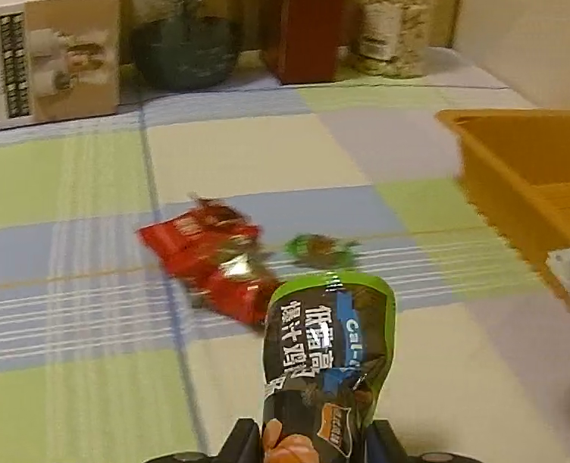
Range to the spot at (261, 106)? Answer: Roughly 58.2 cm.
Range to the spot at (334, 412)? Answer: Roughly 14.3 cm.
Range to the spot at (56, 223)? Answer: Roughly 40.3 cm.
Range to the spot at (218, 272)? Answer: Roughly 31.8 cm.
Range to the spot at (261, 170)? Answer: Roughly 47.3 cm.
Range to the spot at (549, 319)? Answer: Roughly 33.5 cm.
